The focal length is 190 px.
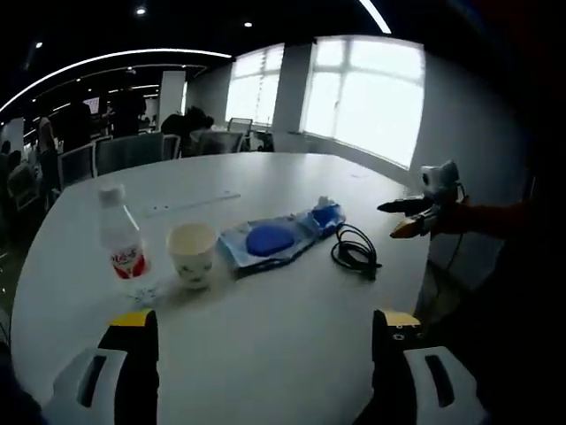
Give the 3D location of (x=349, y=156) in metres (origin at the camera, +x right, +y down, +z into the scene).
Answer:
(0.962, -0.889, 2.244)

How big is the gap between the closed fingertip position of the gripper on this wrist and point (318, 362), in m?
0.156

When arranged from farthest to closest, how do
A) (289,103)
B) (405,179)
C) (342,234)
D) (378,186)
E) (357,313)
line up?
1. (289,103)
2. (405,179)
3. (378,186)
4. (342,234)
5. (357,313)

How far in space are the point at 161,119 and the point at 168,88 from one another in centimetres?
90.6

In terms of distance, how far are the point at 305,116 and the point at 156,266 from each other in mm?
2970

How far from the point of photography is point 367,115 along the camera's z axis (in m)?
1.894

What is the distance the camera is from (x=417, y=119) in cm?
143.0

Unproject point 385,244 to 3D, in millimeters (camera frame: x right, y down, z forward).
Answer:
(278, 54, 425)

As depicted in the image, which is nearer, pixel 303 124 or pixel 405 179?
pixel 405 179

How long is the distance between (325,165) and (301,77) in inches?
92.54

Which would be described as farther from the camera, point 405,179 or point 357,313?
point 405,179

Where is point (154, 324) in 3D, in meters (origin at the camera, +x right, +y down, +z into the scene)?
(-0.072, 0.059, 0.081)

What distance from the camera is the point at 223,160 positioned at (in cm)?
83.1

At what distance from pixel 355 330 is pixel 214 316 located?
0.682ft

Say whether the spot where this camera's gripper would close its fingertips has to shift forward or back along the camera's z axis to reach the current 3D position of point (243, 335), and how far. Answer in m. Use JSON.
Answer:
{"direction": "forward", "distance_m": 0.094}

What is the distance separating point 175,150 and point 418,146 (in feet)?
7.759

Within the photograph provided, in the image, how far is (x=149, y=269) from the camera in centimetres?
27.8

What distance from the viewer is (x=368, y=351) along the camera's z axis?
0.657ft

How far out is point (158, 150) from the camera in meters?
0.939

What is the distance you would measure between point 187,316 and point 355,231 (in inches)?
16.73

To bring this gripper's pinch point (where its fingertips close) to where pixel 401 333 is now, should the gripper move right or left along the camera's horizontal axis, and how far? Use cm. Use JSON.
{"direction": "right", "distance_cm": 6.4}

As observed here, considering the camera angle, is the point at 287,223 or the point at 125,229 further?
the point at 287,223

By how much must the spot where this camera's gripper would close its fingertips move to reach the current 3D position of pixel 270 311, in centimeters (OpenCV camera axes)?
(-0.7, 7.8, 13.1)

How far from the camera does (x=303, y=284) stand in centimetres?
30.2

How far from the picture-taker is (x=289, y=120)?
2.766 meters

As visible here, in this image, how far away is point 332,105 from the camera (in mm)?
2207

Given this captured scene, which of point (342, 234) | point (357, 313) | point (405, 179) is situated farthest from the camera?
point (405, 179)
